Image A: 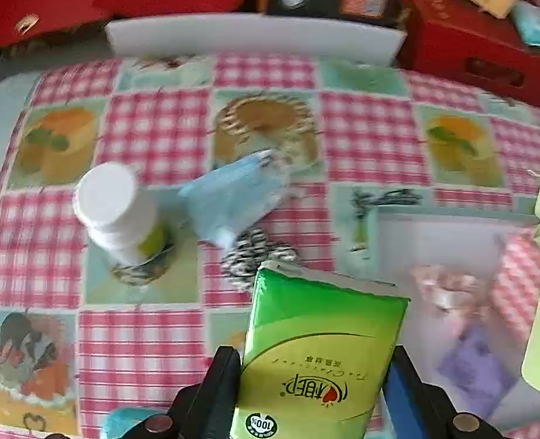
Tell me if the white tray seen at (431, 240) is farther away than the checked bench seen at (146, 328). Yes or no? Yes
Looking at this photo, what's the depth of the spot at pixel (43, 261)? 306 millimetres
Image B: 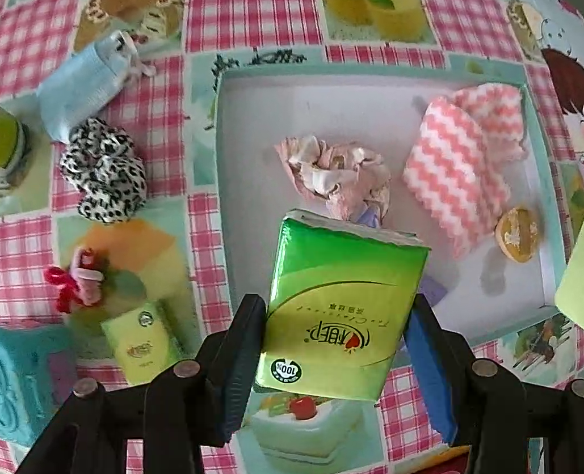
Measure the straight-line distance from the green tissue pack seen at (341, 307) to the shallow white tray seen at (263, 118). 195 millimetres
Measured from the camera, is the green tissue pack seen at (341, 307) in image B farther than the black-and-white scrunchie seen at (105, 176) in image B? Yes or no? No
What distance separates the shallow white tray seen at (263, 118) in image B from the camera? 259 millimetres
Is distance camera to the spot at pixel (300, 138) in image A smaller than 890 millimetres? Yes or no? Yes
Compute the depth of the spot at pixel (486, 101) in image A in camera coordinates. 441 millimetres
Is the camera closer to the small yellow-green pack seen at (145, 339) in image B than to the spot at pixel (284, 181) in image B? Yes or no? Yes
